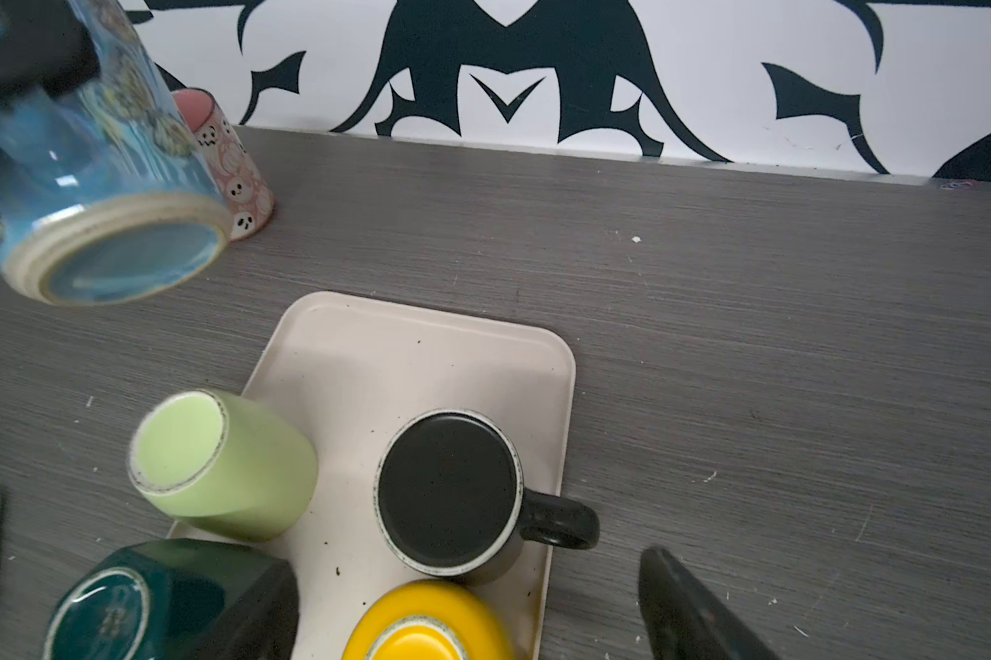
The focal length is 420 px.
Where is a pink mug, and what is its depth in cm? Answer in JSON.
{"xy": [230, 166], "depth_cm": 41.6}
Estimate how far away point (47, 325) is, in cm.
44.3
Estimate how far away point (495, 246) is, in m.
0.429
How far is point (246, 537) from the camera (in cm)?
29.6
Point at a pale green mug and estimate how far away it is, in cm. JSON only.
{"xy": [222, 464], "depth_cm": 24.2}
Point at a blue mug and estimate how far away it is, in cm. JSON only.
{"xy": [83, 182], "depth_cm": 14.5}
